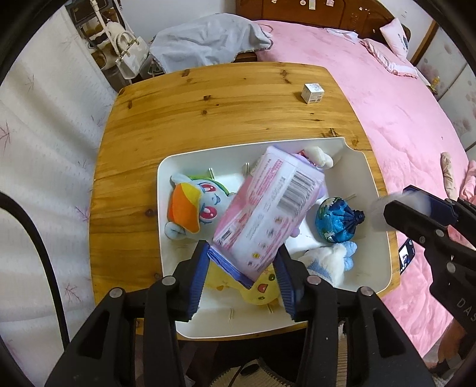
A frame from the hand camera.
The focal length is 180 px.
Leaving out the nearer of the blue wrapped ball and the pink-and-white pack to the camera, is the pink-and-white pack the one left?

no

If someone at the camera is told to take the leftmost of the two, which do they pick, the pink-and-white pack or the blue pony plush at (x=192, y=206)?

the blue pony plush

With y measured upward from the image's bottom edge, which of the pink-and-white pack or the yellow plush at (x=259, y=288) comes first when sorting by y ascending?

the yellow plush

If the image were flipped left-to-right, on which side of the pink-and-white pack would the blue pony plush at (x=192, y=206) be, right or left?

right

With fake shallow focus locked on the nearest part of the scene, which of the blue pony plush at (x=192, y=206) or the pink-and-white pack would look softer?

the blue pony plush

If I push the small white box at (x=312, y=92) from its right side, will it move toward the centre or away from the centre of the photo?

toward the centre

